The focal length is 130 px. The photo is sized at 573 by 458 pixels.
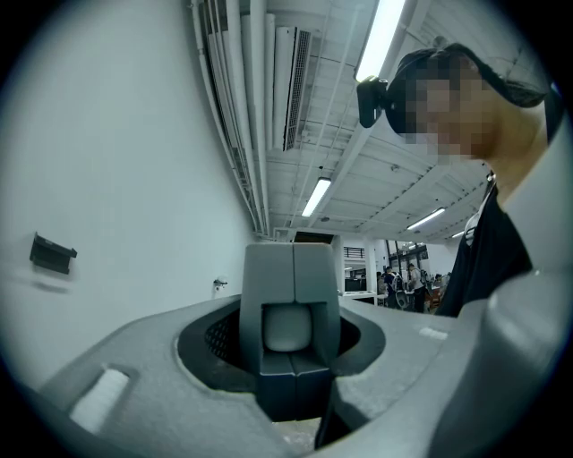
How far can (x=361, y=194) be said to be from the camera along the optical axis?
2.509 m

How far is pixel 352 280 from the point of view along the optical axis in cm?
367.5

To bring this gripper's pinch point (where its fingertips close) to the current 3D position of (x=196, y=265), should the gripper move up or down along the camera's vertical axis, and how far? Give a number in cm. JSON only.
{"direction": "down", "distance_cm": 33.1}

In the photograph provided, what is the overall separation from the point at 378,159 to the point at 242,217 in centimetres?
266.6

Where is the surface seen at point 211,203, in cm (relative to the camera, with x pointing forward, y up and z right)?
(145.8, 28.1, -81.4)

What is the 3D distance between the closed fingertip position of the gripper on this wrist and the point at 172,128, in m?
1.198

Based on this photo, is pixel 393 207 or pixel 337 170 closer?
pixel 337 170

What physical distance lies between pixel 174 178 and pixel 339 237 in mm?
4161

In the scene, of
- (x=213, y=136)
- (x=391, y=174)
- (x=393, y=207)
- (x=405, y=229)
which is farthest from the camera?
(x=405, y=229)

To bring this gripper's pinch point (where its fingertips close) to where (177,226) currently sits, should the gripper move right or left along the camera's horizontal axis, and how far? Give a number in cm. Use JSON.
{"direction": "left", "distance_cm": 83.8}

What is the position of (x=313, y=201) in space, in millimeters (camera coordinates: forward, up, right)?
(2338, 461, 566)

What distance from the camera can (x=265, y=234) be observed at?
406.0cm

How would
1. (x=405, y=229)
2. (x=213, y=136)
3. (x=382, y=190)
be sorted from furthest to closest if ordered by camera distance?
1. (x=405, y=229)
2. (x=382, y=190)
3. (x=213, y=136)

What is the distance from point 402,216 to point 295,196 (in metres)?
2.960

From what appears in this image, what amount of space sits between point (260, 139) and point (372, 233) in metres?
4.161

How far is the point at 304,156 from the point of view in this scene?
187.2cm

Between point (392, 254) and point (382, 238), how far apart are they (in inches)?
66.85

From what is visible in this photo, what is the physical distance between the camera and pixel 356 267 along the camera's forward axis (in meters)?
4.051

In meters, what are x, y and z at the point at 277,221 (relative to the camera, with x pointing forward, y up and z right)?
(3.900, 0.181, -0.140)

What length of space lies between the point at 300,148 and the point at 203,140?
1.251 metres

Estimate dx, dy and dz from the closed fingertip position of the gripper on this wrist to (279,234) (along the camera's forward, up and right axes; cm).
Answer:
(402.4, -16.9, -7.3)

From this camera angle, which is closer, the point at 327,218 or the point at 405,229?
the point at 327,218

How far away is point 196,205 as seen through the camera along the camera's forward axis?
3.807 feet

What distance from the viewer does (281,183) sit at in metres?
2.478

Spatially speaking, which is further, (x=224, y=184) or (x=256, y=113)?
(x=224, y=184)

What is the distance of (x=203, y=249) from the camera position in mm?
1360

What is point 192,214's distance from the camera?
3.685 feet
